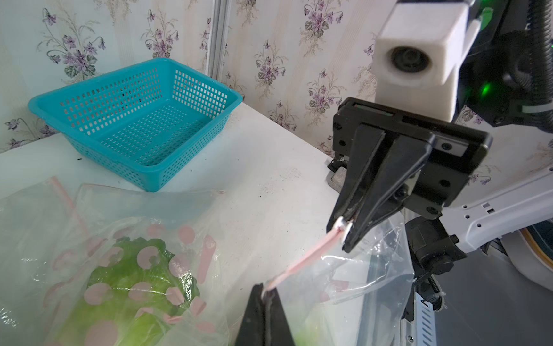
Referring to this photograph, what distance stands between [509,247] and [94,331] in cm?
97.3

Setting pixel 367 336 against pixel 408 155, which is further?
pixel 367 336

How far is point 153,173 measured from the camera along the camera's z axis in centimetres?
34.6

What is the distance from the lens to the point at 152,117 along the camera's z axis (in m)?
0.566

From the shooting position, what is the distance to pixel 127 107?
52.1cm

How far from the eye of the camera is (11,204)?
1.067 feet

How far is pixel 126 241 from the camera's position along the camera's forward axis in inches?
10.32

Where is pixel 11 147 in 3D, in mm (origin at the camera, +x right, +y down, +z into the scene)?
(-538, -48, 405)

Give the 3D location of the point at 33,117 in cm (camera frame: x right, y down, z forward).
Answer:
(-50.5, -10.8, 41.8)

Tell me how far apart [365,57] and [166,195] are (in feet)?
2.039

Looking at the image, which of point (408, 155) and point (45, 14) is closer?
point (408, 155)

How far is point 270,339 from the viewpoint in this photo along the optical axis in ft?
0.213

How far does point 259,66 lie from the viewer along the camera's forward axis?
30.15 inches

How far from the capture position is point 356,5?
1.895ft

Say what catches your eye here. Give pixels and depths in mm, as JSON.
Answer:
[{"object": "pink-dotted bag", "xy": [21, 236], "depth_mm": 303}, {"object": "white slider", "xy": [341, 224], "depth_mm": 146}]

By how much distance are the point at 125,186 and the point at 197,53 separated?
53.1 cm

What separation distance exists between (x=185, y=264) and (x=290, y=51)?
657 millimetres

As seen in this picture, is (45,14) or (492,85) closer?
(492,85)
